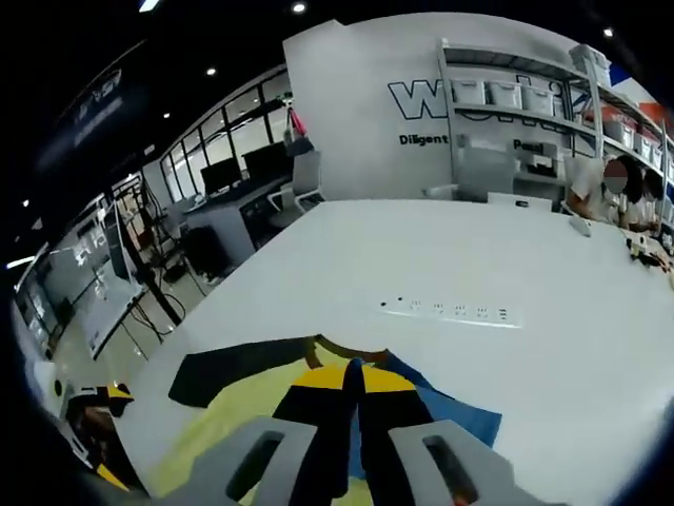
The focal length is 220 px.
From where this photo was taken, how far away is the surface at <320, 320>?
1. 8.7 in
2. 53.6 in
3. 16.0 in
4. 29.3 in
3
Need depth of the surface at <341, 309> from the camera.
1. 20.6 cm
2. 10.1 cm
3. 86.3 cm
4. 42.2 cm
4
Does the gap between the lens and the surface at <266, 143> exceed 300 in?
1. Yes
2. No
2
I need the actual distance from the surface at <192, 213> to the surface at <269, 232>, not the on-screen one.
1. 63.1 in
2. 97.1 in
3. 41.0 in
3
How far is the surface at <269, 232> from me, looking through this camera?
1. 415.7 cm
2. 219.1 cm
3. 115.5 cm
2
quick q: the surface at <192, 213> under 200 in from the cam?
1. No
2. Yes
2
